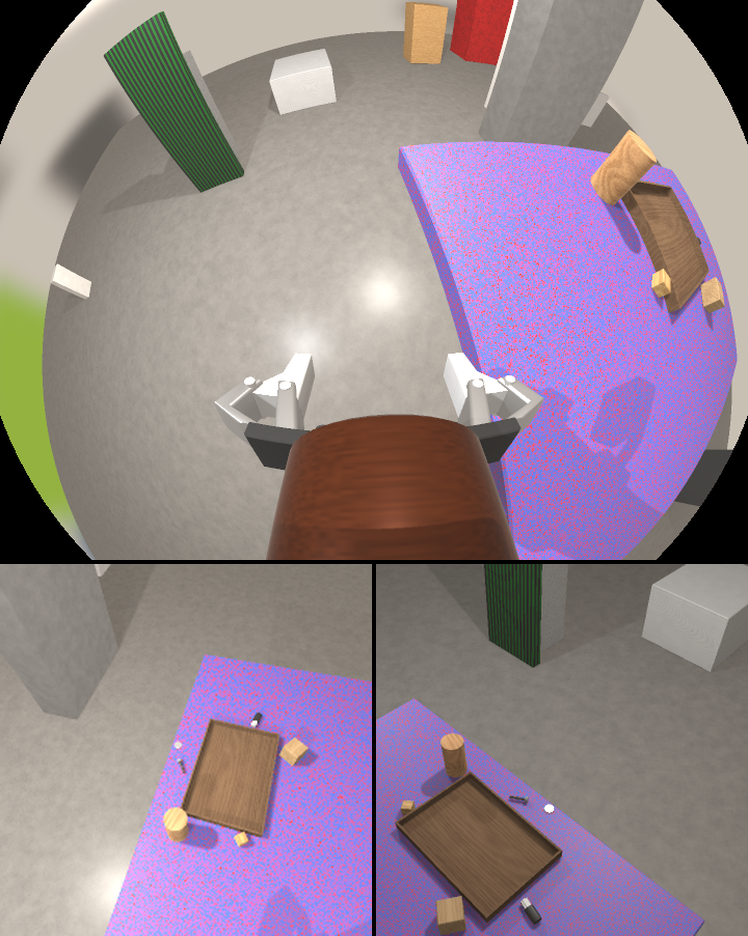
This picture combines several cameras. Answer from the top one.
Q1. What distance separates the cylinder @ 621,170 from the camera? No need to be exact. Tell me briefly.
A1. Approximately 0.14 m.

Q2. Compare the surface at 518,326 with the surface at 187,255: which one is closer to the camera? Tell me briefly.
A2. That's the surface at 518,326.

Q3. Quick one: depth of the surface at 138,248? No need to be exact. Tell me briefly.
A3. 1.19 m from the camera.

Q4. Give me the range from the camera to the surface at 247,530. No need to be exact. Tell me briefly.
A4. The surface at 247,530 sits about 0.63 m away.

Q5. What distance is there between the cylinder @ 621,170 and the surface at 597,269? No need to be exact. Tell me briefly.
A5. It comes to 0.12 m.

Q6. At what distance from the camera does the surface at 470,160 appear? No need to be exact. Tell me briefly.
A6. The camera is 0.19 m from the surface at 470,160.

Q7. Find the real distance, not the image one, between the surface at 560,311 and the surface at 247,530. No need to be exact. Tell me briefly.
A7. Close to 1.48 m.

